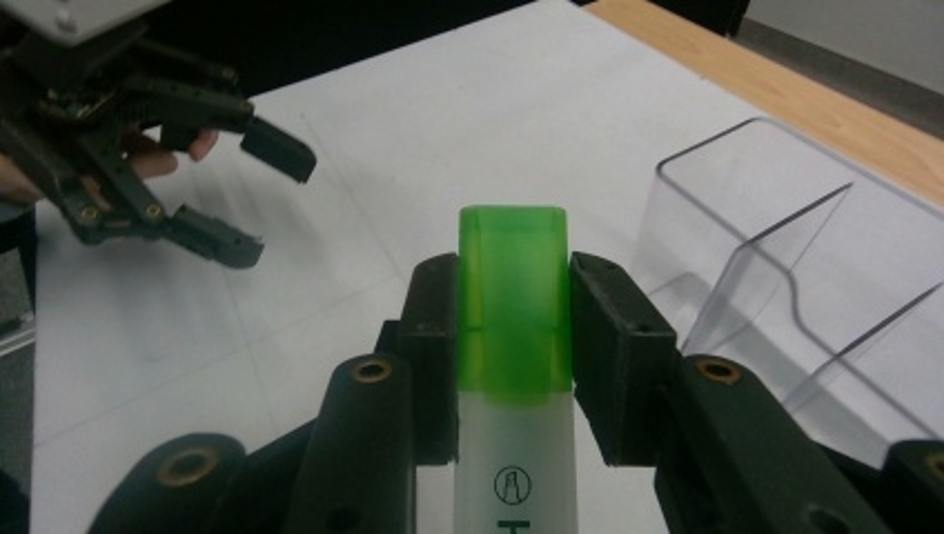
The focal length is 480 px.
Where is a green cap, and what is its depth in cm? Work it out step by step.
Position in the image: (513, 239)
Edge pixels: (515, 208), (515, 397)
Size in the image = 397 − 208 = 189 px
Real size ≈ 3.4 cm
Depth = focal length × real size ÷ size in the image = 480 × 3.4 ÷ 189 = 8.6 cm
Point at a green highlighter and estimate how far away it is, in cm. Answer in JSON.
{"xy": [515, 472], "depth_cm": 7.5}
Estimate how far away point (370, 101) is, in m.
0.400
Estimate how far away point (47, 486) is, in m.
0.220
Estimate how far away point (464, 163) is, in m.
0.345
